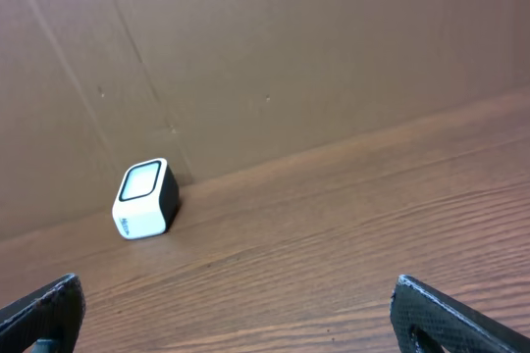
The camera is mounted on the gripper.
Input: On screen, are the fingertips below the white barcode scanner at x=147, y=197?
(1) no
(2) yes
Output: (2)
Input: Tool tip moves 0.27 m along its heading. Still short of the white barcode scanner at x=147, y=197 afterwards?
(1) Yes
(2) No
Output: (1)
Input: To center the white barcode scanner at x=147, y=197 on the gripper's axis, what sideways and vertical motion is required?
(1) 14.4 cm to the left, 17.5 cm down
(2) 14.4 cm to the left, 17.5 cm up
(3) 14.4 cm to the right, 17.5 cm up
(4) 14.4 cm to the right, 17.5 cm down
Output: (1)
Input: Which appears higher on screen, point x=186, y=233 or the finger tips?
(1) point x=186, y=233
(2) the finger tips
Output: (1)
